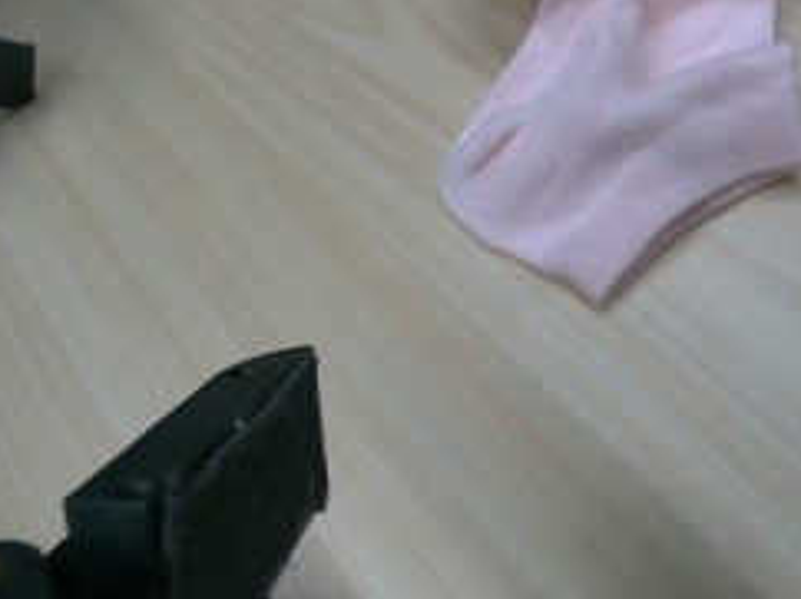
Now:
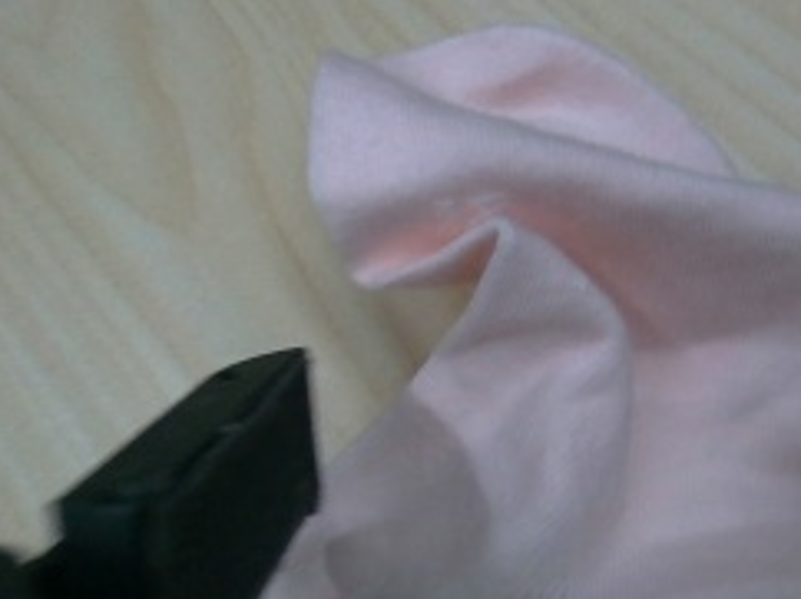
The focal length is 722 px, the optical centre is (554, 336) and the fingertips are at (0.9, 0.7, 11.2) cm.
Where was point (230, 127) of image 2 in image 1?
out of view
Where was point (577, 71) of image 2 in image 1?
out of view
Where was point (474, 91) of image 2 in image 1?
out of view
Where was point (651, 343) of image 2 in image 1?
[654, 19]
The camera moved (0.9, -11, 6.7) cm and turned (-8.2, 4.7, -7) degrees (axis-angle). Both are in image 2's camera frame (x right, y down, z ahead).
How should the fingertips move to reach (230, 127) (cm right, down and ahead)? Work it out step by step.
Match in image 1: out of view, so can't triangulate
Estimated depth ≈ 13.9 cm
Right of the camera = (x - centre x) * depth / focal length = (230 - 554) * 13.9 / 722 = -6.2 cm
Down from the camera = (y - centre y) * depth / focal length = (127 - 336) * 13.9 / 722 = -4.0 cm
From the fingertips = (right, down, depth) - fingertips = (-6.2, -4.0, 13.9) - (0.9, 0.7, 11.2) = (-7.1, -4.7, 2.7) cm
Would closing now pinch that exact spot? no
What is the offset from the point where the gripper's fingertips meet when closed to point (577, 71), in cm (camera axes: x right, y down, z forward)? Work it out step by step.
Match in image 1: out of view, so can't triangulate
Estimated depth ≈ 11.5 cm
Right of the camera = (x - centre x) * depth / focal length = (577 - 554) * 11.5 / 722 = 0.4 cm
Down from the camera = (y - centre y) * depth / focal length = (71 - 336) * 11.5 / 722 = -4.2 cm
From the fingertips = (right, down, depth) - fingertips = (0.4, -4.2, 11.5) - (0.9, 0.7, 11.2) = (-0.5, -4.9, 0.3) cm
Would closing now pinch that exact spot? no
